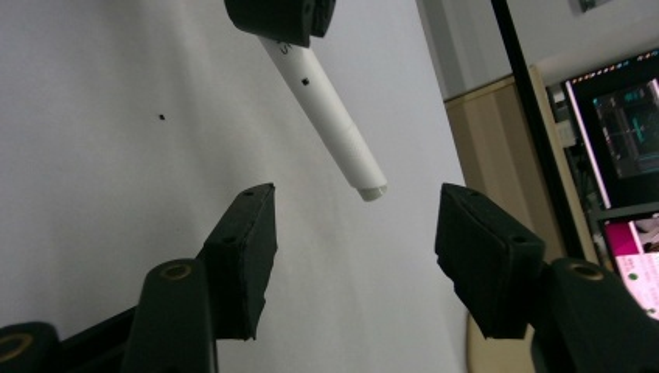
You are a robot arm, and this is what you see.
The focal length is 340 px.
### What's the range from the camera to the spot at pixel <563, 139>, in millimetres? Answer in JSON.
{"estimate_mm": 1418}

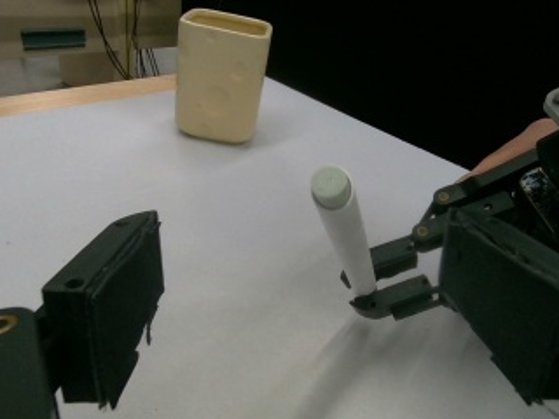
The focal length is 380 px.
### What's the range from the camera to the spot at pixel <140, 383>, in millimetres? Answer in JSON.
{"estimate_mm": 180}

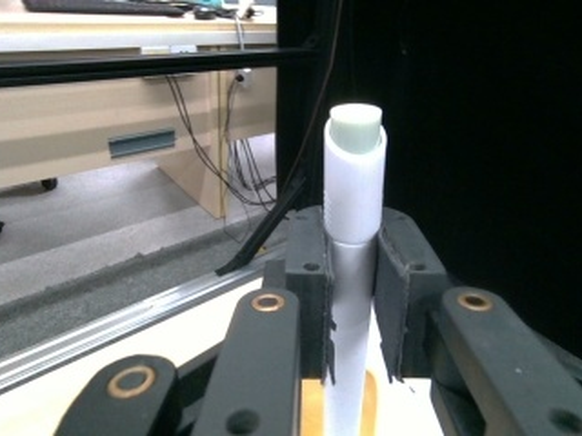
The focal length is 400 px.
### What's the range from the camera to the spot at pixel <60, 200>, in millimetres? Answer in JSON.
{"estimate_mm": 1657}

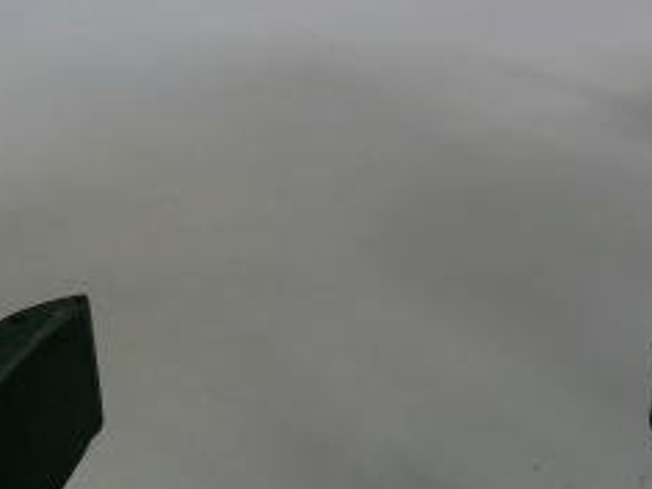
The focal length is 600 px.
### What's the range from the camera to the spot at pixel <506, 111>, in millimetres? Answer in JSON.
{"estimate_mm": 263}

